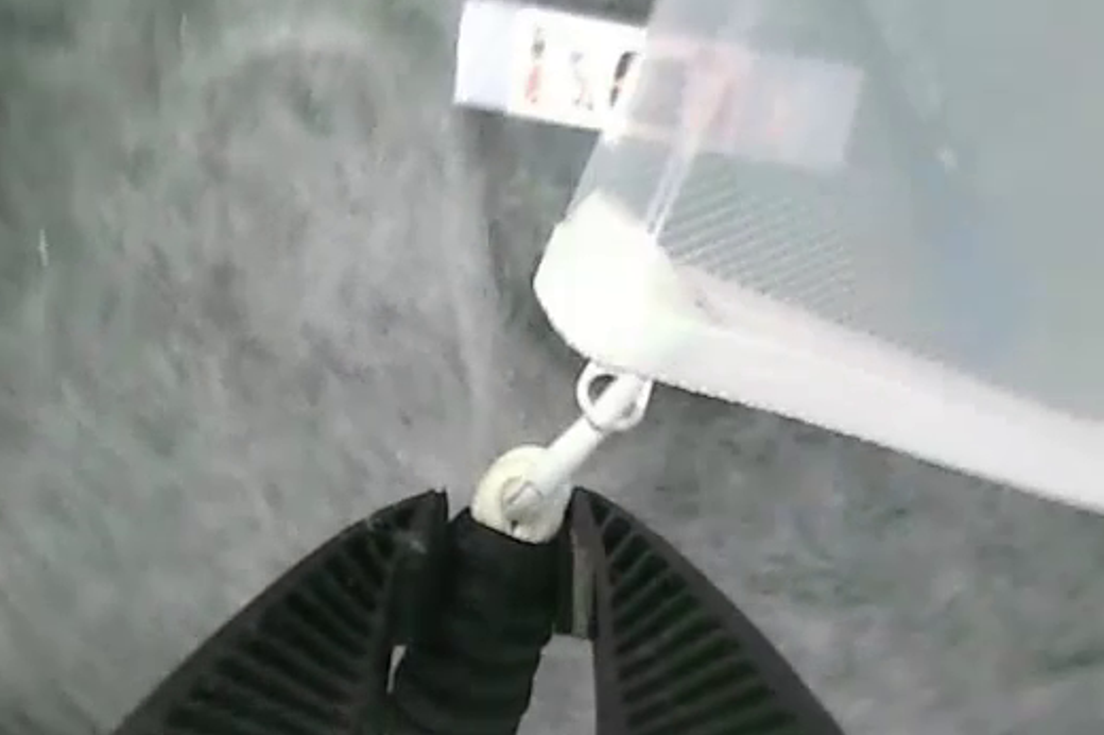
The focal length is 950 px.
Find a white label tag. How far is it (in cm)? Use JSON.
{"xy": [548, 69], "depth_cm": 15.5}
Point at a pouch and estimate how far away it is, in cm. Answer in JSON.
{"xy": [922, 175], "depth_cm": 16.1}
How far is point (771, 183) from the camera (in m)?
0.158
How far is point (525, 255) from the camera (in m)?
0.168
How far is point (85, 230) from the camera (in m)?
0.168
